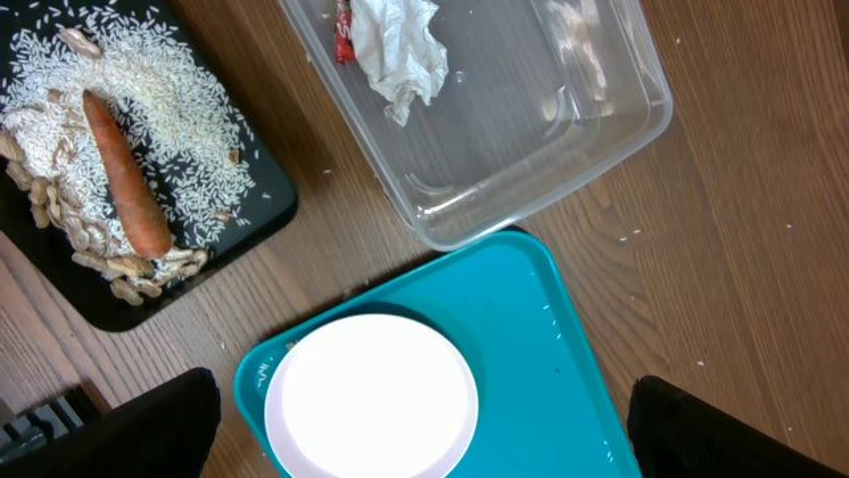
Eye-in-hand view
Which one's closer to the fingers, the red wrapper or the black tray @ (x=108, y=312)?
The red wrapper.
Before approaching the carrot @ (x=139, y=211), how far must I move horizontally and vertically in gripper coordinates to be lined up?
Left by 0.209 m; down by 0.046 m.
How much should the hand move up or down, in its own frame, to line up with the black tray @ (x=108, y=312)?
Down by 0.127 m.
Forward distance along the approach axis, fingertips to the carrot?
0.218 m.
